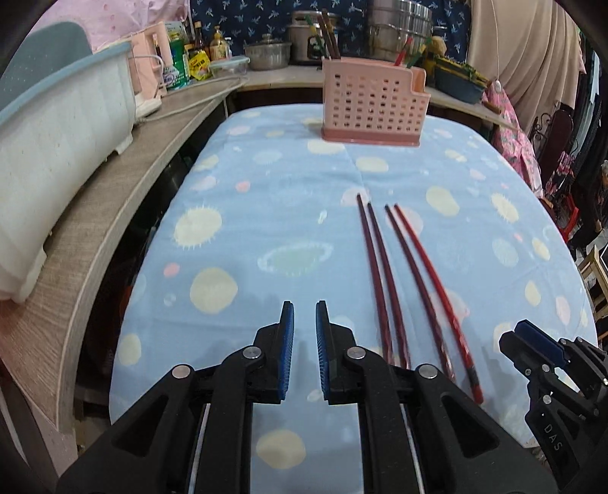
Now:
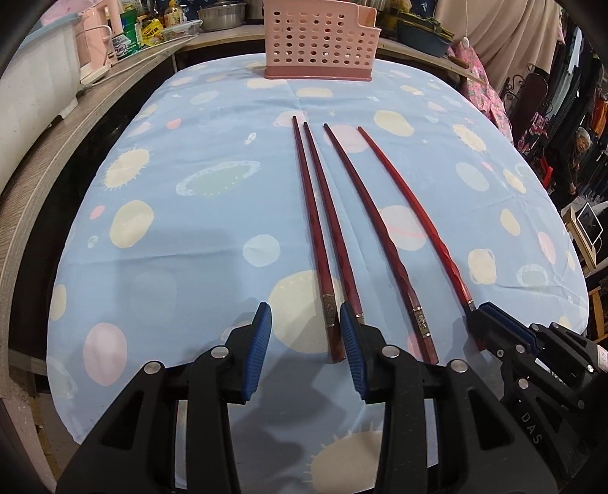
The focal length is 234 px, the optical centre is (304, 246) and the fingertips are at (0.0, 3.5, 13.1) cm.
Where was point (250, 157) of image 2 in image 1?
[324, 238]
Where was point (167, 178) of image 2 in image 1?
[244, 247]
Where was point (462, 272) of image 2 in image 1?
[487, 346]
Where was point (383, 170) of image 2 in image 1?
[433, 254]
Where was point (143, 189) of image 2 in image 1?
[220, 256]
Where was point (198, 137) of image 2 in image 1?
[270, 207]
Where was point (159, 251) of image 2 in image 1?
[245, 323]
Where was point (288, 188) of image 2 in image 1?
[359, 274]
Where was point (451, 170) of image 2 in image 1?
[488, 248]
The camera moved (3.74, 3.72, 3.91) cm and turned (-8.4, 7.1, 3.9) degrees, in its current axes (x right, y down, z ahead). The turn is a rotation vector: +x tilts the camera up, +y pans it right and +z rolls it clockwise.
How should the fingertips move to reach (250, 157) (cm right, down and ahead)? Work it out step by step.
Match in image 1: (324, 238)
Lens distortion: too large to triangulate
Depth by eye ≈ 19.6 cm
Right of the camera ≈ -4.8 cm
Down from the camera ≈ -8.0 cm
From the fingertips = (right, down, depth) - fingertips = (-4.8, -8.0, 19.6) - (0.0, 3.5, 13.1) = (-4.8, -11.5, 6.5) cm
Between the fingers? no
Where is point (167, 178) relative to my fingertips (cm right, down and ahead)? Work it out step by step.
Match in image 1: (244, 247)
Lens distortion: too large to triangulate
Depth by eye ≈ 18.1 cm
Right of the camera ≈ -12.5 cm
Down from the camera ≈ -6.2 cm
From the fingertips = (right, down, depth) - fingertips = (-12.5, -6.2, 18.1) - (0.0, 3.5, 13.1) = (-12.5, -9.7, 5.0) cm
Between the fingers? no
